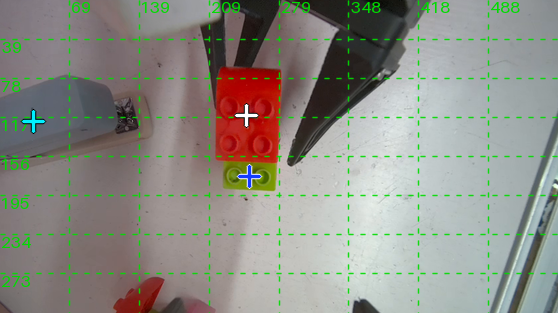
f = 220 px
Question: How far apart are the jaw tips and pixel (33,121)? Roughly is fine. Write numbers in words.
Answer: eight inches

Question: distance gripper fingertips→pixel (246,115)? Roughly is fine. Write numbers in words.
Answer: four inches

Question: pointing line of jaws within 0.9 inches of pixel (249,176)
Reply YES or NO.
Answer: NO

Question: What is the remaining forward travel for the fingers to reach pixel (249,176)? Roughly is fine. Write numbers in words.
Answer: two inches

